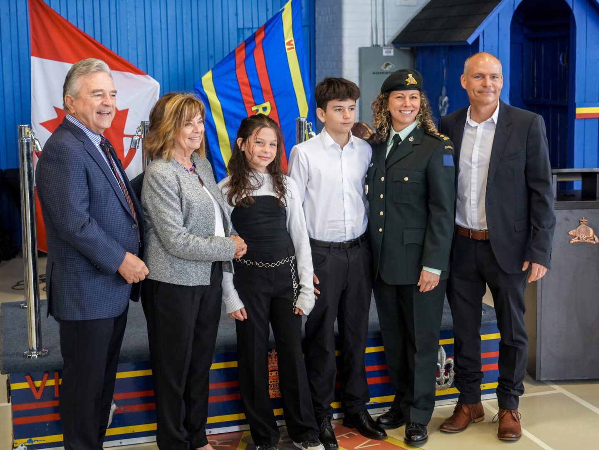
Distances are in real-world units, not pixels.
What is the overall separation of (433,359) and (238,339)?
83 cm

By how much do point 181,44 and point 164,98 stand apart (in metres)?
4.42

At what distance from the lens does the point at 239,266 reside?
2683 millimetres

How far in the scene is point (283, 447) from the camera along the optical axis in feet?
9.51

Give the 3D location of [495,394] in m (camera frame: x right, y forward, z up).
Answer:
(0.95, 3.42, -0.82)

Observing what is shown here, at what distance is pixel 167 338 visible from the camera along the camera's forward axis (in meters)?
2.53

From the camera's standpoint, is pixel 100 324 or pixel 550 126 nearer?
pixel 100 324

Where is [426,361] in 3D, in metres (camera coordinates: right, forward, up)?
(0.53, 2.92, -0.57)

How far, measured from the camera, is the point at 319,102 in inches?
111

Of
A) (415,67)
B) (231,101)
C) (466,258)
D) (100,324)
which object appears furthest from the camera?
(415,67)

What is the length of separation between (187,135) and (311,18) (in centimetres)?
486

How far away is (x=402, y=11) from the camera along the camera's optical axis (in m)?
6.69

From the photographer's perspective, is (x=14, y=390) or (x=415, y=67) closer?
(x=14, y=390)

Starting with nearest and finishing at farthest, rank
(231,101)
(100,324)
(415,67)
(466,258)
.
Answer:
(100,324)
(466,258)
(231,101)
(415,67)

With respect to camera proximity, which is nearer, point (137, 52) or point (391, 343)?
point (391, 343)

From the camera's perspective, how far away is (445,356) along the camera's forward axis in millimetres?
3201

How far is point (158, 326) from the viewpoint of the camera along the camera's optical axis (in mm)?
2536

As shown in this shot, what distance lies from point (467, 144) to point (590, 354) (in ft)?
4.64

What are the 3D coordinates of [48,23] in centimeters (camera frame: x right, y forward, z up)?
(-195, 543, 157)

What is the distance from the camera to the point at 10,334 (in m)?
3.07

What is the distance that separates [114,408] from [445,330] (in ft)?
4.88

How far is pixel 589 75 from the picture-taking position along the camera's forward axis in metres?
5.44

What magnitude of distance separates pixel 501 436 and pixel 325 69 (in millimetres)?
4697
